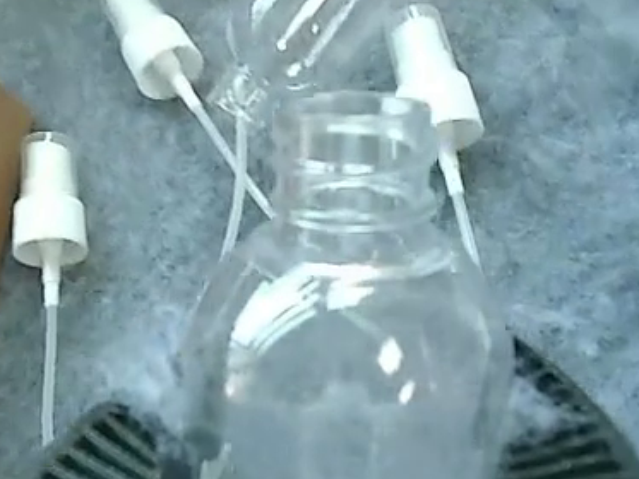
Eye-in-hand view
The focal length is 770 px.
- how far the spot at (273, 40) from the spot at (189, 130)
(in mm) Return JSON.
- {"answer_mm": 41}
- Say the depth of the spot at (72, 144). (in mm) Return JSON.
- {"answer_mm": 254}
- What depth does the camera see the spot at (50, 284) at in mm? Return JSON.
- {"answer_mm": 234}
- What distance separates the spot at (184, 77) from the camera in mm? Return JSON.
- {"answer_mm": 245}
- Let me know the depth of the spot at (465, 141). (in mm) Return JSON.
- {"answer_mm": 226}
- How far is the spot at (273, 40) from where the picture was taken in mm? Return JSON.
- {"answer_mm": 257}
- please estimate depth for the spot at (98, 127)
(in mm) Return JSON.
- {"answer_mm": 262}
